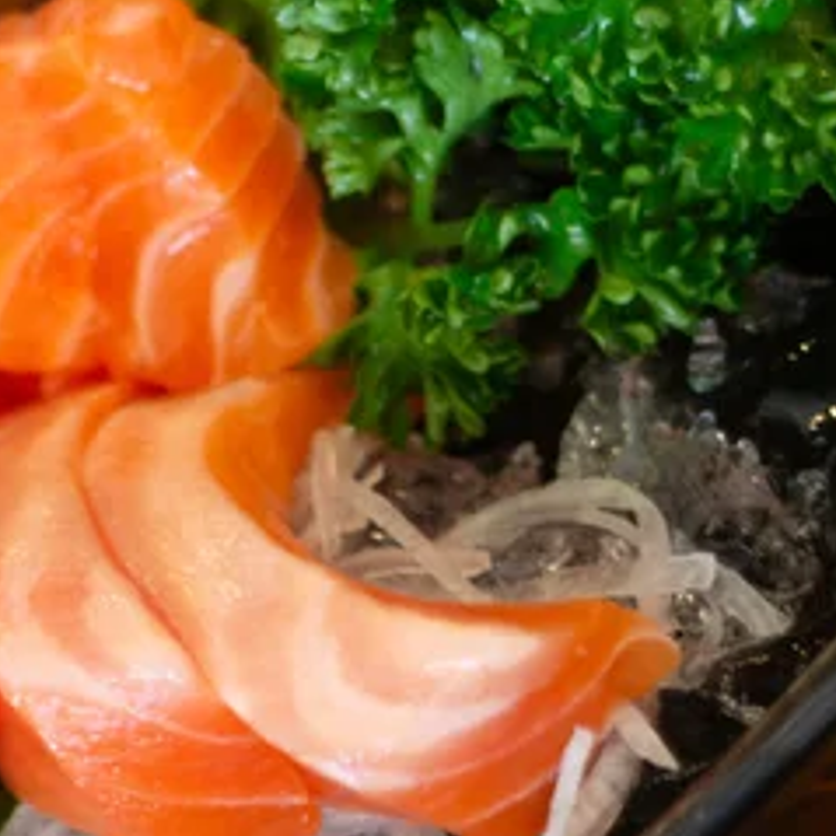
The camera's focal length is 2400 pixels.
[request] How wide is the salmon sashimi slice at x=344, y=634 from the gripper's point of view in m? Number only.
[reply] 0.038
